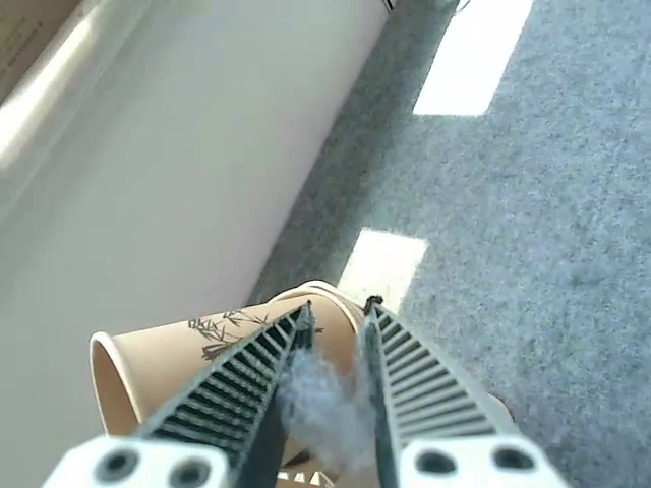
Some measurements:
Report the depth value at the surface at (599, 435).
0.265 m.
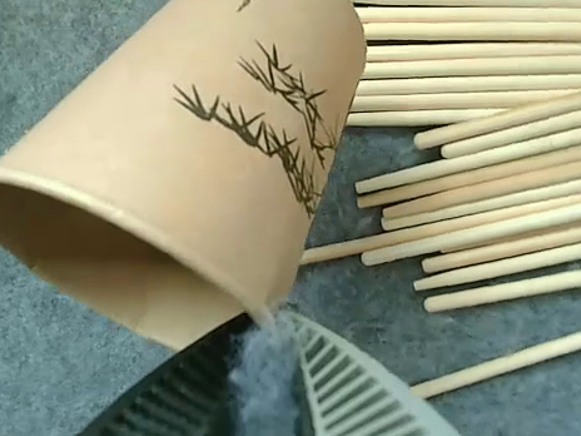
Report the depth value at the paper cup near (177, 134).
0.106 m.
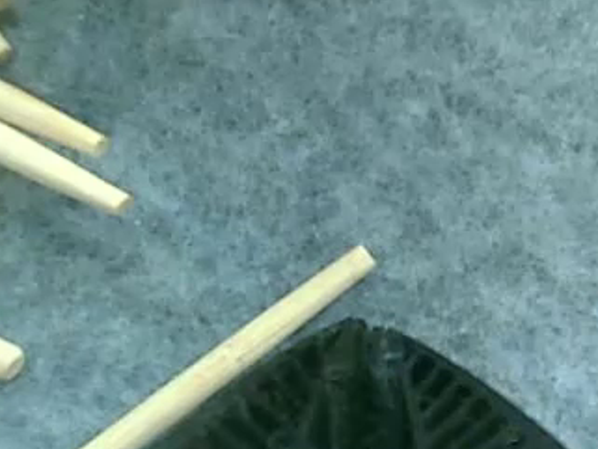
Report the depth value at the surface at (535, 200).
0.140 m.
